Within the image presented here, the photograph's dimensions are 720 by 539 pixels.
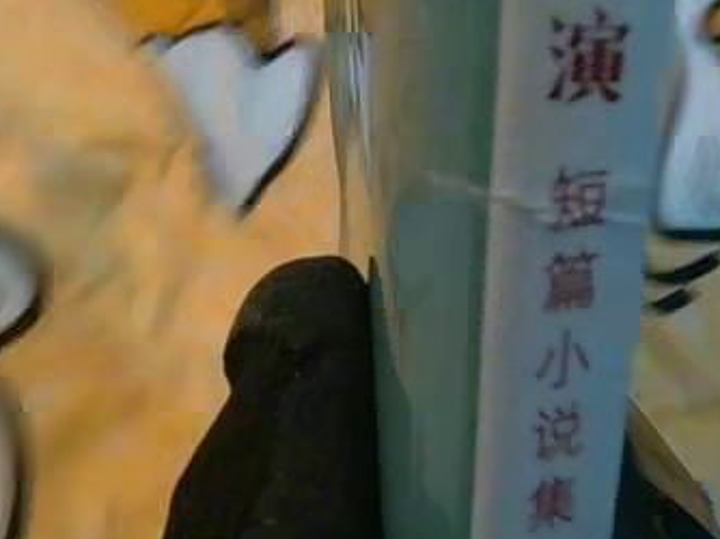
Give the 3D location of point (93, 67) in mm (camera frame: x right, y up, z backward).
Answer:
(-106, 80, -341)

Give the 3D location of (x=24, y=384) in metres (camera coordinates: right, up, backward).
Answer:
(-0.101, -0.035, -0.261)

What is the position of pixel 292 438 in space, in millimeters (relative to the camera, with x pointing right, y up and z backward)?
(-5, -13, -66)

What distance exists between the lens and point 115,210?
31.2 cm

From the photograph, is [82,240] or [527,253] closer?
[527,253]

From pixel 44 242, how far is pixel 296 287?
0.757 feet

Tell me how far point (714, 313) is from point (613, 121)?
0.856 ft

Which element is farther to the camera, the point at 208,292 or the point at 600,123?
the point at 208,292

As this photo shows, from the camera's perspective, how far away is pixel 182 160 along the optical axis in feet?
1.096

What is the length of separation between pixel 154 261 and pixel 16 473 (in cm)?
8.7

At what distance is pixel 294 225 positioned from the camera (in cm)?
32.2

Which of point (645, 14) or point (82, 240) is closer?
point (645, 14)

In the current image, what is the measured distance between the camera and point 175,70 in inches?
14.96

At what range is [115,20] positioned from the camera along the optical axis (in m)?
0.402

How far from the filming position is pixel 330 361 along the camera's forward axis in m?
0.073

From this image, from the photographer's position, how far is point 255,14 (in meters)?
0.402

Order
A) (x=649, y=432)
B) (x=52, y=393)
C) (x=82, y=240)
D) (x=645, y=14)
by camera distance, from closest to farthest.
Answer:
(x=645, y=14) < (x=649, y=432) < (x=52, y=393) < (x=82, y=240)

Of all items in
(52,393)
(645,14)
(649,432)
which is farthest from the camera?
(52,393)

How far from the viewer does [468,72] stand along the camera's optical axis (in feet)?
0.164

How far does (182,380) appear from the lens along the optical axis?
273 millimetres

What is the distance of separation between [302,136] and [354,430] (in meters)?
0.293

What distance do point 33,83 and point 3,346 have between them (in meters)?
0.114

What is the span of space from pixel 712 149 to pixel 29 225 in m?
0.246
